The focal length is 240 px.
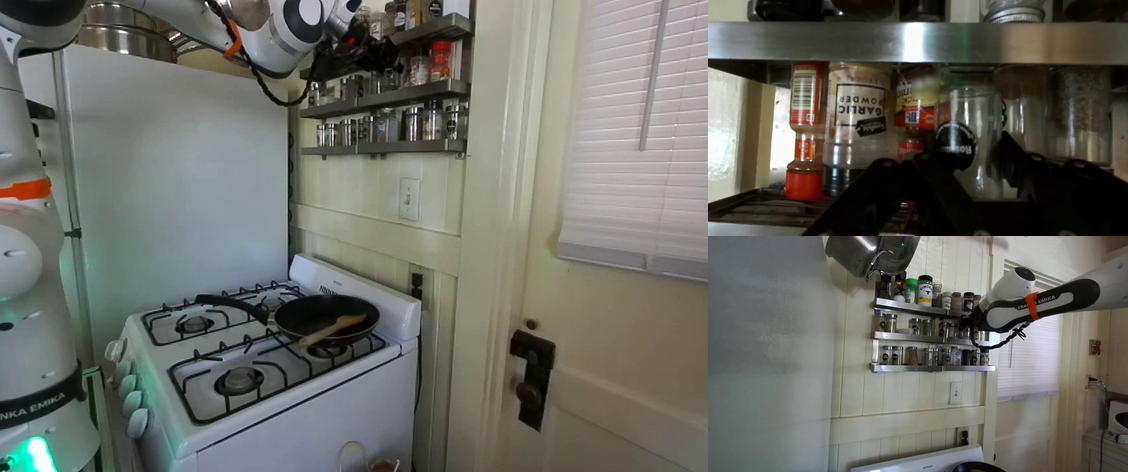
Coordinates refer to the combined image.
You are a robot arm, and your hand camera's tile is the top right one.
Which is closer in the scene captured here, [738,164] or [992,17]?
[992,17]

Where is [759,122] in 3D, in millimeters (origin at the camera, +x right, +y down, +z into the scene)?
(-155, 3, 234)

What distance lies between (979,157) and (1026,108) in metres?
0.071

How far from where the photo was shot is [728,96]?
220mm

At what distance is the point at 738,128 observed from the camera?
0.218 m

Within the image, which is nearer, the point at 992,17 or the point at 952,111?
the point at 952,111

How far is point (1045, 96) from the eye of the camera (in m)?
0.187

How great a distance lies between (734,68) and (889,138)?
0.461ft

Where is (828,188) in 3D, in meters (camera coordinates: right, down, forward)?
(-0.060, 0.045, 0.158)

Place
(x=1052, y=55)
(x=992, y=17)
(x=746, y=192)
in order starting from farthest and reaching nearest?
(x=746, y=192) > (x=992, y=17) > (x=1052, y=55)

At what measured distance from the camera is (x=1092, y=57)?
138mm

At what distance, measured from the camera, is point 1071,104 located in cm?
18.0

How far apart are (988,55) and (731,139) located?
231mm

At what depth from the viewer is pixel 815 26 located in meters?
0.150

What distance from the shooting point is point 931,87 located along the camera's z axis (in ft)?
0.591

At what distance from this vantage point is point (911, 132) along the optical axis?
18.5 cm

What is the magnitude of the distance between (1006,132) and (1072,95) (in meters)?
0.068
